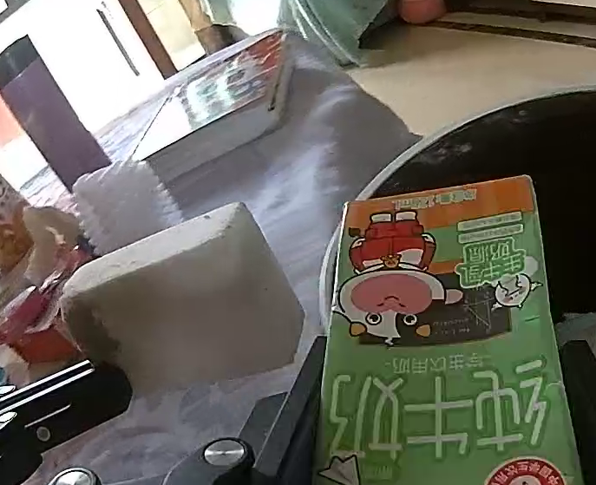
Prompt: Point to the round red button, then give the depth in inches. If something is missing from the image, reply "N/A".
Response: N/A

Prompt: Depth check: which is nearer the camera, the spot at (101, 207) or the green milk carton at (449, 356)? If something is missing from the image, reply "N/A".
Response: the green milk carton at (449, 356)

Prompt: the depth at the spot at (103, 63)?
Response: approx. 124.9 inches

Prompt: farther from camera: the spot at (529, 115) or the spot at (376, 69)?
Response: the spot at (376, 69)

